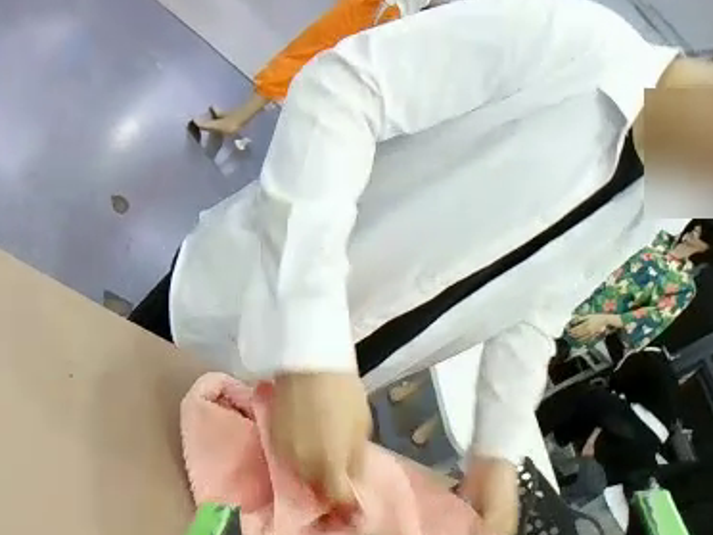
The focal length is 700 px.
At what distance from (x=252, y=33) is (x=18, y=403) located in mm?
3822

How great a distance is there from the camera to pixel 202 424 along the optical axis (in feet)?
2.378

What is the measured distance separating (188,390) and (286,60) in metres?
2.378

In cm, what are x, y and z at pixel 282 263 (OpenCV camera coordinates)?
(-7.1, -0.4, 66.1)

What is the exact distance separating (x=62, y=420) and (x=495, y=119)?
56.3cm

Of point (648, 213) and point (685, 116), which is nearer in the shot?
point (685, 116)

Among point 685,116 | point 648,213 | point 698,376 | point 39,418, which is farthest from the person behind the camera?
point 698,376

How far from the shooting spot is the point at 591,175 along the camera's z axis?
76.3 cm

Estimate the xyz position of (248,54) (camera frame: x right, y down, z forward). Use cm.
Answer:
(-63.8, -122.3, 385.5)

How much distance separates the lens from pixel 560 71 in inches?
29.28

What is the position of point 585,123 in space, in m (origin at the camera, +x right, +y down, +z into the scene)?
(0.254, -0.165, 0.742)

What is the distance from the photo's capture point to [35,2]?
7.796ft

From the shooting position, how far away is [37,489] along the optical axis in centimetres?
56.8

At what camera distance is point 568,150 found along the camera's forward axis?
2.465 feet

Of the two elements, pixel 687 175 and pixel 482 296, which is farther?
pixel 482 296

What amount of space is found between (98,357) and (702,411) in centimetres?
456.3

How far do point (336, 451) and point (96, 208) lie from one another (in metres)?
1.813

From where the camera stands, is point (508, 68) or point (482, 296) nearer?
point (508, 68)

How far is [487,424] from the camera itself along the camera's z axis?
0.931 metres

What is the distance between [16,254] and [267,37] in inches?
112.41

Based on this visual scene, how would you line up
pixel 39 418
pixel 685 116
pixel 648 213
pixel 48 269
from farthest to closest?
pixel 48 269, pixel 648 213, pixel 685 116, pixel 39 418

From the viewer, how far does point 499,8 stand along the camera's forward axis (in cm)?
73.6

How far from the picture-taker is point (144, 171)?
2.502 m
